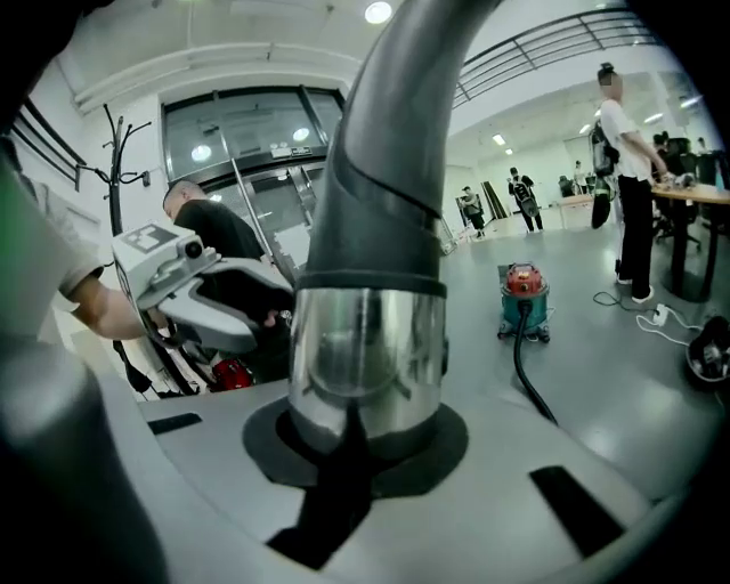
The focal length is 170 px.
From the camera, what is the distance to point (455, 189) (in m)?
4.600

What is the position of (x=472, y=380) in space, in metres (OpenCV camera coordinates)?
(0.691, 0.584, 0.866)

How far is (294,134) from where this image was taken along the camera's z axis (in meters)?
2.407

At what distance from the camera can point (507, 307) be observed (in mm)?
988

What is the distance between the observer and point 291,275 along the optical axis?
2355mm

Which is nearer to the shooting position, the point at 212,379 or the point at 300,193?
the point at 212,379

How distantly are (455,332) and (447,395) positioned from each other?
0.610 meters

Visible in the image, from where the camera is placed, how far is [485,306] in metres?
1.447

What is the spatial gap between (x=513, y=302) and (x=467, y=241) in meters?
3.815

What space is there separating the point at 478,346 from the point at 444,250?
2.934 m

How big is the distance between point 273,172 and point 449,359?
3126 mm

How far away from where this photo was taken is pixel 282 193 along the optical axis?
2.272 m

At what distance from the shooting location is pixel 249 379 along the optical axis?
4.898 ft

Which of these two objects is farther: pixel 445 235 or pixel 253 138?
pixel 445 235

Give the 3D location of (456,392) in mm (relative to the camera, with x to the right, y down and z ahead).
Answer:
(574, 639, 844)

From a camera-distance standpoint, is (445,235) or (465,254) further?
(445,235)

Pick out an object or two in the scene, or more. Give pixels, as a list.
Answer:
- hose (520,363)

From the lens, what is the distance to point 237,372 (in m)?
1.421
